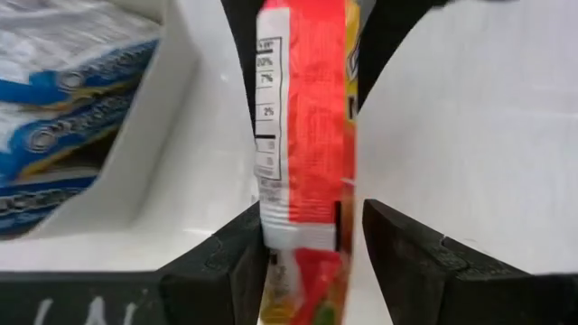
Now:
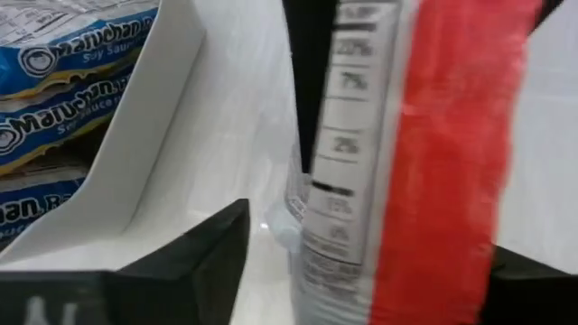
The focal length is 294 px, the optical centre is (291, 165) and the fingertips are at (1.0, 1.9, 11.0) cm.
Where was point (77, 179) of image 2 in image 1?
[90, 176]
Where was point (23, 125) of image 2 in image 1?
[56, 129]
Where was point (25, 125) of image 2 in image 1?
[58, 130]
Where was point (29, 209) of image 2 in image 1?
[56, 198]
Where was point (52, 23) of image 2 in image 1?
[81, 52]
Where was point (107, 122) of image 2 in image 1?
[116, 130]
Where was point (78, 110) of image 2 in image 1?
[96, 120]
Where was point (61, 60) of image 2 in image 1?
[88, 80]
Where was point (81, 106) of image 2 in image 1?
[99, 117]
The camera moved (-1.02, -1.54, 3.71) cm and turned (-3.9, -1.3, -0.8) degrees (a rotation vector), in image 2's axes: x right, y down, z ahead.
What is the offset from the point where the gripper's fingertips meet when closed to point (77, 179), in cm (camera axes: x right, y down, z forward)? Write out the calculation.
Match in image 1: (90, 176)
Lens distortion: small
Corrected for the turn = (90, 176) rotated by (3.9, 1.3, 0.8) degrees = (100, 153)
Disparity in y = 153 - 179 = -26 px
Pixels from centre = 153 - 165 = -12 px
Depth = (focal length · move down - pixels from centre · move ahead) / disparity = (294 · (-1.54) - (-12) · 3.71) / (-26) = (-452.76 - (-44.52)) / (-26) = -408.24 / (-26) = 15.7 cm
Right of the camera ≈ -11.6 cm
Down from the camera ≈ 0.7 cm
From the fingertips = (right, down, depth) - fingertips = (-11.6, 0.7, 15.7) - (1.0, 1.9, 11.0) = (-12.6, -1.2, 4.7) cm
Is that point where the fingertips would close? no
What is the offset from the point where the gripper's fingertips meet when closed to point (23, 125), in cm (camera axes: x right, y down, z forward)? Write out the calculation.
Match in image 1: (56, 129)
Lens distortion: small
Corrected for the turn = (56, 129) rotated by (3.9, 1.3, 0.8) degrees = (65, 106)
Disparity in x = 65 - 23 = 42 px
Pixels from centre = 65 - 291 = -226 px
Depth = (focal length · move right - pixels from centre · move ahead) / disparity = (294 · (-1.02) - (-226) · 3.71) / 42 = (-299.88 - (-838.46)) / 42 = 538.58 / 42 = 12.8 cm
Right of the camera ≈ -11.9 cm
Down from the camera ≈ -1.8 cm
From the fingertips = (right, down, depth) - fingertips = (-11.9, -1.8, 12.8) - (1.0, 1.9, 11.0) = (-12.9, -3.7, 1.8) cm
Is that point where the fingertips would close? no
